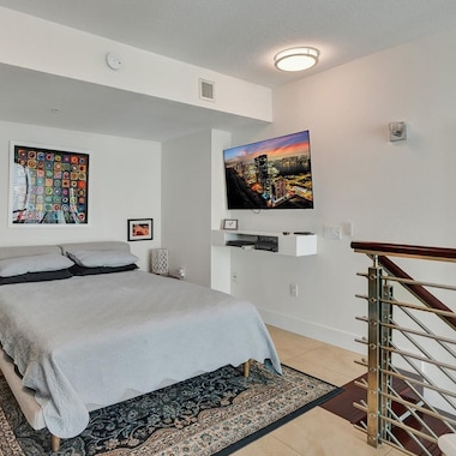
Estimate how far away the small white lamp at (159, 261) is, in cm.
513.3
